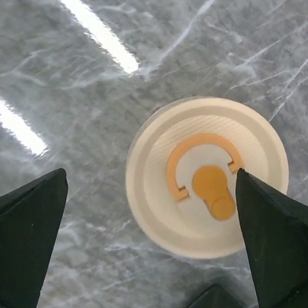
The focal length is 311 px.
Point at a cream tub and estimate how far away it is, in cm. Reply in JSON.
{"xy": [249, 149], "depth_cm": 21.9}
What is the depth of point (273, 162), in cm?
21.9
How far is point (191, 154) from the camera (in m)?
0.21
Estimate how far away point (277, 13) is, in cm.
26.7
